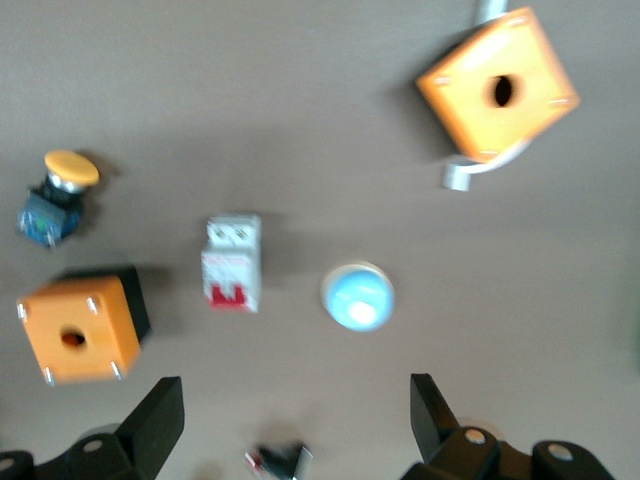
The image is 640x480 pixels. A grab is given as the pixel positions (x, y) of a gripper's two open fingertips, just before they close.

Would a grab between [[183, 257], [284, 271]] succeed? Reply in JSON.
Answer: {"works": true}

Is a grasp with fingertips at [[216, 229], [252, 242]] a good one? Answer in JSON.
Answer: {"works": false, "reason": "too_narrow"}

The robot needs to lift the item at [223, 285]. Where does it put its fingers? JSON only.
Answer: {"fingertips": [[200, 263], [267, 262]]}

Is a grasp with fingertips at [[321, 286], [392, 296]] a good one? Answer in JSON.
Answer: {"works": true}

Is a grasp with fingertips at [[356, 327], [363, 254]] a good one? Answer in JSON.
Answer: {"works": true}

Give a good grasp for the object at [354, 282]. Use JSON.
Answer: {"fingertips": [[316, 302], [397, 282]]}

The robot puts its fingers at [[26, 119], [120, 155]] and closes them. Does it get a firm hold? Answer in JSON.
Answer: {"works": false, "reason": "misses"}

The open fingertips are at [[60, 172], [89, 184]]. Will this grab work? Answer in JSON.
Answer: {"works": false, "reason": "too_narrow"}

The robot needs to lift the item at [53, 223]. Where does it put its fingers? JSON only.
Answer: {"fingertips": [[30, 178], [96, 212]]}

